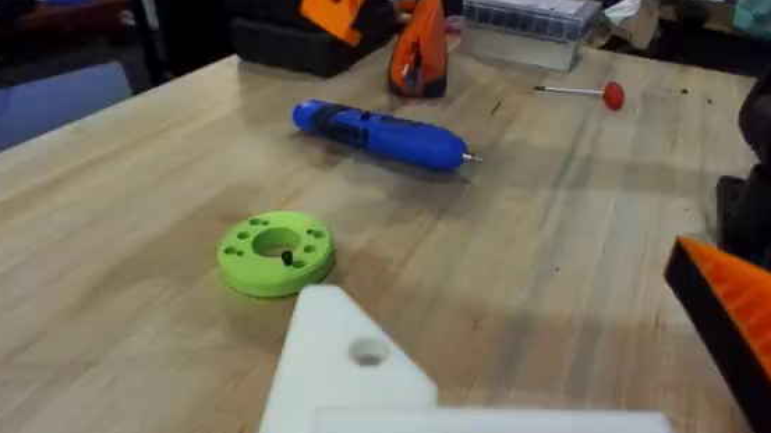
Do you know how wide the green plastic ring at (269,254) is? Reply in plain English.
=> Roughly 3.4 inches.
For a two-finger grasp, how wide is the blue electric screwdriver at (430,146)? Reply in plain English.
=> 1.6 inches wide.
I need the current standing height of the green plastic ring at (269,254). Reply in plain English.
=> It stands 1.2 inches high.
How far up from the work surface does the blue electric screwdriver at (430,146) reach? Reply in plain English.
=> Its top is 1.7 inches up.
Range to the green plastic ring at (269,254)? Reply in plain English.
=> About 16.5 inches from the camera.
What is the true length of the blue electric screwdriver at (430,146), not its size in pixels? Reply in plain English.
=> Estimated 8.6 inches.
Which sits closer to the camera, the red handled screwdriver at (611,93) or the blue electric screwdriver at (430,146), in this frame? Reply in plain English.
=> The blue electric screwdriver is nearer.
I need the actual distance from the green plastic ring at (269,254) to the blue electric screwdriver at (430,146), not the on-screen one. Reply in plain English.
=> My estimate is 7.7 inches.
